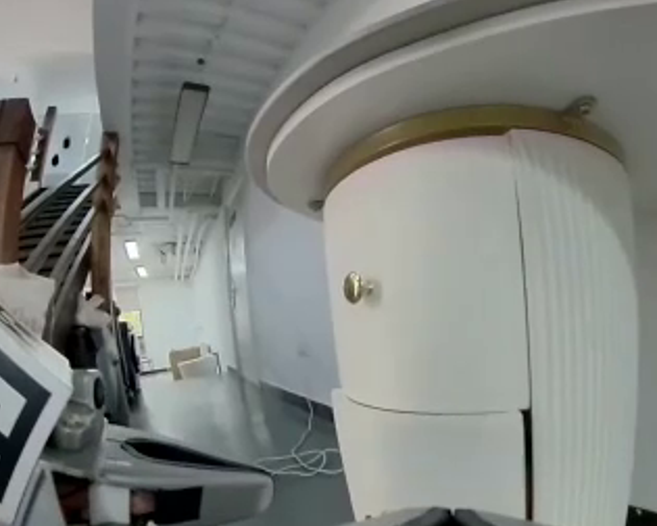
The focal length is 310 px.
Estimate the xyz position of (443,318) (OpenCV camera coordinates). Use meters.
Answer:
(0.086, 0.040, 0.230)

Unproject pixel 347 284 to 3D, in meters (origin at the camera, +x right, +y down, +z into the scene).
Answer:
(0.016, 0.018, 0.281)

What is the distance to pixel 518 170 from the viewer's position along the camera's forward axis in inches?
8.63

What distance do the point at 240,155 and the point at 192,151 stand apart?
1.822 feet

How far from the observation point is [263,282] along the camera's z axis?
2.725 m

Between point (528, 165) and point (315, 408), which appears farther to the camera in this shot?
point (315, 408)

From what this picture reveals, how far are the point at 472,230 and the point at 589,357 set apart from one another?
145mm

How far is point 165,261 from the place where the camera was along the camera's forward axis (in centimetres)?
708.8

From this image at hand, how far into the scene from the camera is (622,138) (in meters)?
0.228

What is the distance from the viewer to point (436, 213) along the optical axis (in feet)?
0.799

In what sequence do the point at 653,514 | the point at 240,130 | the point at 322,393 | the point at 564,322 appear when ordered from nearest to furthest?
1. the point at 564,322
2. the point at 653,514
3. the point at 322,393
4. the point at 240,130

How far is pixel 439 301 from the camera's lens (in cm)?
23.4

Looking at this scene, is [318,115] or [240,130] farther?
[240,130]

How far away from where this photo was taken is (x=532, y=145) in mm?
219

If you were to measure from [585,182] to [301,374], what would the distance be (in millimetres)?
2021

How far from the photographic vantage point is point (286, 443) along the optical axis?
1.466 metres

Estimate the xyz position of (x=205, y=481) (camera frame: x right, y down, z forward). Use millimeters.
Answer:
(-72, 104, 144)

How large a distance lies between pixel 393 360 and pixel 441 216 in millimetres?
125

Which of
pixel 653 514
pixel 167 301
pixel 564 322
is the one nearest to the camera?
pixel 564 322

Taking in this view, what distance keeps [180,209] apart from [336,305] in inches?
196.47

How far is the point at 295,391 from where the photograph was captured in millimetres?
2166

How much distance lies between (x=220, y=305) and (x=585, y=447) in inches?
197.37
